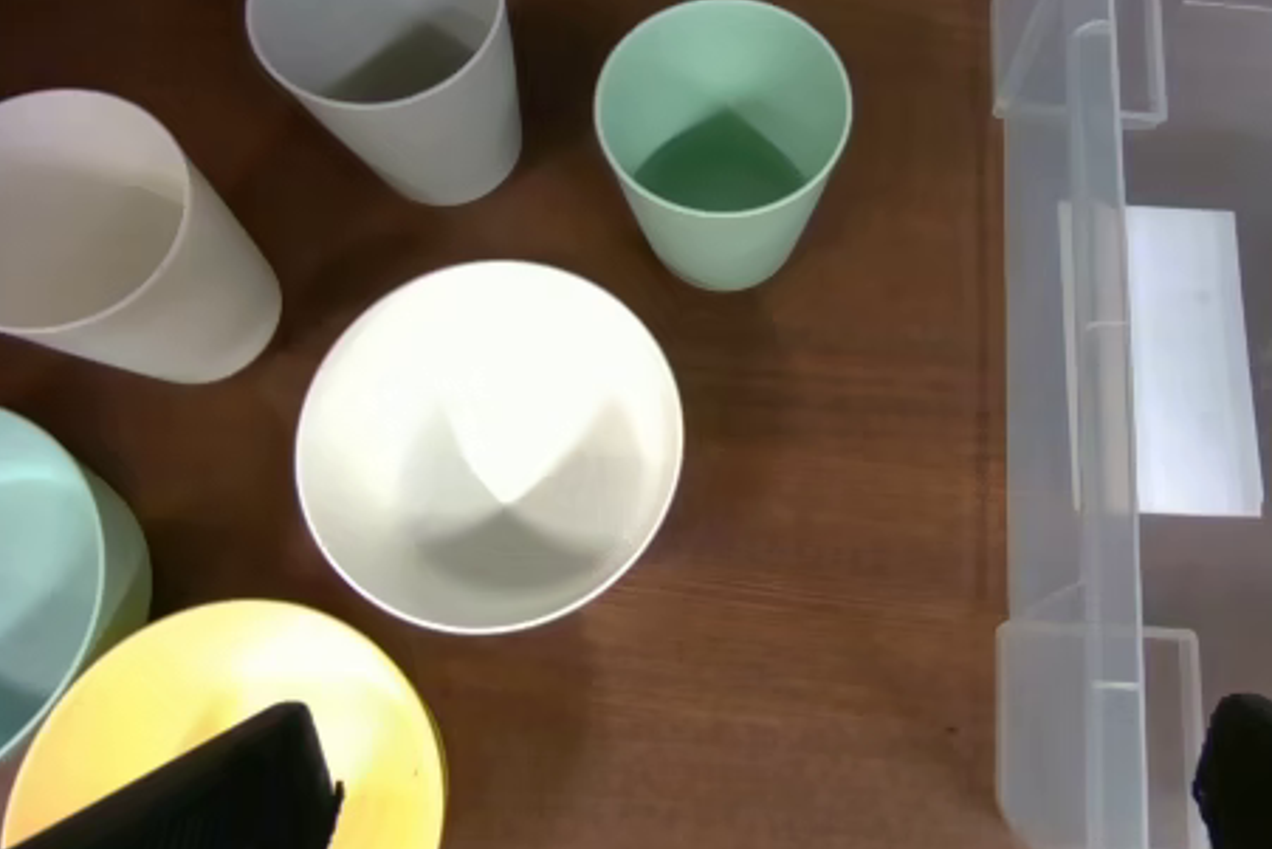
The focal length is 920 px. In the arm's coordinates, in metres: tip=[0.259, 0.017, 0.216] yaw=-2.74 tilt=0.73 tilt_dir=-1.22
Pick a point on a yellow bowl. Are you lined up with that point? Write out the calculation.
Yellow bowl: at (238, 658)
Spot straight below the gripper: (740, 703)
Offset right in the image ≈ -0.159 m
Offset up in the image ≈ 0.012 m
Image right, in the arm's axes = (cos(yaw), sin(yaw)) = (cos(-2.74), sin(-2.74)) = (-0.920, -0.391)
Image up, in the arm's axes = (-sin(yaw), cos(yaw)) = (0.391, -0.920)
Move = offset right × image right + offset up × image up = -0.159 × (-0.920, -0.391) + 0.012 × (0.391, -0.920) = (0.151, 0.051) m
Goal = tip + move = (0.259, 0.017) + (0.151, 0.051) = (0.410, 0.068) m
Length of the move = √(0.151² + 0.051²) = 0.159 m
Lined up (within 0.02 m)? 0.159 ≥ 0.02, so no
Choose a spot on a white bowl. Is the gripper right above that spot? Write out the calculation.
White bowl: at (494, 424)
Spot straight below the gripper: (740, 703)
Offset right in the image ≈ -0.091 m
Offset up in the image ≈ 0.096 m
Image right, in the arm's axes = (cos(yaw), sin(yaw)) = (cos(-2.74), sin(-2.74)) = (-0.920, -0.391)
Image up, in the arm's axes = (-sin(yaw), cos(yaw)) = (0.391, -0.920)
Move = offset right × image right + offset up × image up = -0.091 × (-0.920, -0.391) + 0.096 × (0.391, -0.920) = (0.121, -0.053) m
Goal = tip + move = (0.259, 0.017) + (0.121, -0.053) = (0.380, -0.036) m
Length of the move = √(0.121² + (-0.053)²) = 0.132 m
Lined up (within 0.02 m)? 0.132 ≥ 0.02, so no
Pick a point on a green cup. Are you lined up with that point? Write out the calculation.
Green cup: at (726, 100)
Spot straight below the gripper: (740, 703)
Offset right in the image ≈ -0.009 m
Offset up in the image ≈ 0.208 m
Image right, in the arm's axes = (cos(yaw), sin(yaw)) = (cos(-2.74), sin(-2.74)) = (-0.920, -0.391)
Image up, in the arm's axes = (-sin(yaw), cos(yaw)) = (0.391, -0.920)
Move = offset right × image right + offset up × image up = -0.009 × (-0.920, -0.391) + 0.208 × (0.391, -0.920) = (0.090, -0.188) m
Goal = tip + move = (0.259, 0.017) + (0.090, -0.188) = (0.349, -0.171) m
Length of the move = √(0.090² + (-0.188)²) = 0.208 m
Lined up (within 0.02 m)? 0.208 ≥ 0.02, so no
